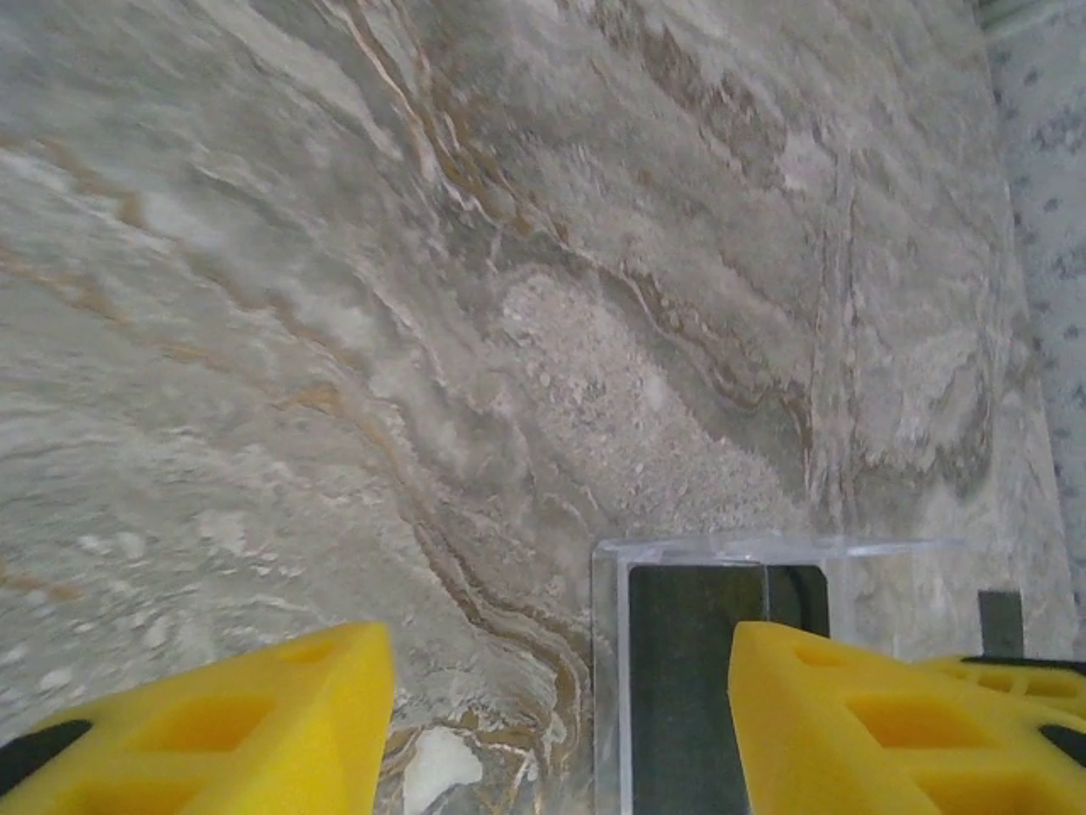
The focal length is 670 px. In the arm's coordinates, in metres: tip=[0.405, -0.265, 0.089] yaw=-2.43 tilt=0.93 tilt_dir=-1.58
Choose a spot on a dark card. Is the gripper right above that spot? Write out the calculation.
Dark card: pixel (688, 681)
Where the gripper would land: (345, 617)
Gap right in the picture ≈ 0.098 m
Gap up in the picture ≈ -0.023 m
Picture right, in the arm's axes = (cos(yaw), sin(yaw)) = (cos(-2.43), sin(-2.43)) = (-0.757, -0.653)
Picture up, in the arm's axes = (-sin(yaw), cos(yaw)) = (0.653, -0.757)
Move = gap right × picture right + gap up × picture up = 0.098 × (-0.757, -0.653) + (-0.023) × (0.653, -0.757) = (-0.089, -0.047) m
Target = tip + move = (0.405, -0.265) + (-0.089, -0.047) = (0.316, -0.312) m
Distance to move = √((-0.089)² + (-0.047)²) = 0.101 m
Lined up (within 0.02 m)? 0.101 ≥ 0.02, so no
